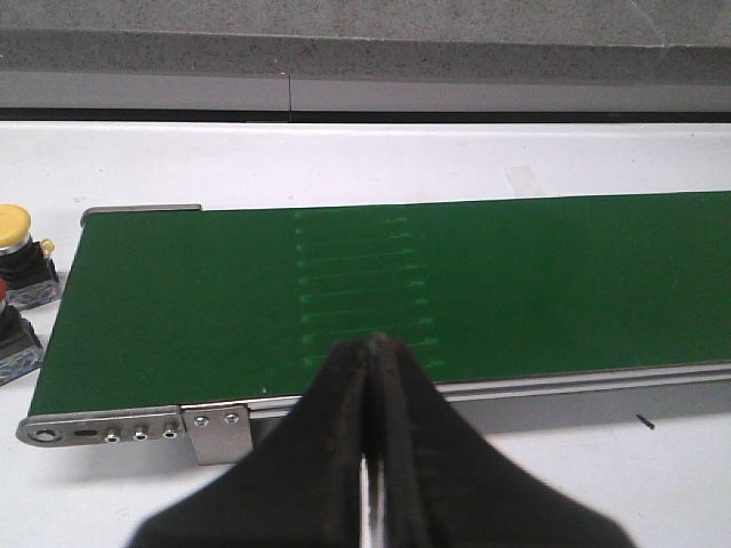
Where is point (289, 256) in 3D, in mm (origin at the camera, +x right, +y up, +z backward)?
(-51, -5, -372)

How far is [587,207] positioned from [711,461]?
189 millimetres

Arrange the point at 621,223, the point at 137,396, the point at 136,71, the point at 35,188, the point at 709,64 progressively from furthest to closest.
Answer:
the point at 709,64, the point at 136,71, the point at 35,188, the point at 621,223, the point at 137,396

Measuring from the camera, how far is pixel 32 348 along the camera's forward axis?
366 millimetres

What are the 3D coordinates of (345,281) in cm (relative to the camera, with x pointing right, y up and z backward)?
(-1.4, -2.1, -36.0)

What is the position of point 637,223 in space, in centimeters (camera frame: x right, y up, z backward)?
(20.1, 1.9, -41.8)

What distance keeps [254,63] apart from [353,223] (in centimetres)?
23.3

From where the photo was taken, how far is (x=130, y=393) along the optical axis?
0.976 feet

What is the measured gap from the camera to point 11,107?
555mm

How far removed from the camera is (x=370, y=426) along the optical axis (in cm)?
10.7

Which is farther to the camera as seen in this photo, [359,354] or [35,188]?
[35,188]

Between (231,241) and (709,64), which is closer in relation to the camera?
(231,241)

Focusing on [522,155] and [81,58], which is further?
[522,155]

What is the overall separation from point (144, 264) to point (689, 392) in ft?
1.27

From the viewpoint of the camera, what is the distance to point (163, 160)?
1.746 ft

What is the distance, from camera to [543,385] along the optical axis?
326mm

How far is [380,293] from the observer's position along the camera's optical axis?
0.35 meters

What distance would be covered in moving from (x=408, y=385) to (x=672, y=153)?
610 millimetres

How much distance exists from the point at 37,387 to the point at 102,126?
340 millimetres

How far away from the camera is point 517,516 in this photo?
0.06 meters

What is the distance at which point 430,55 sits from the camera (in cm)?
54.3

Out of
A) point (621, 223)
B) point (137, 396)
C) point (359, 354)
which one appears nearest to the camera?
point (359, 354)

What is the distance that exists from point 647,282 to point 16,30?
54.7cm
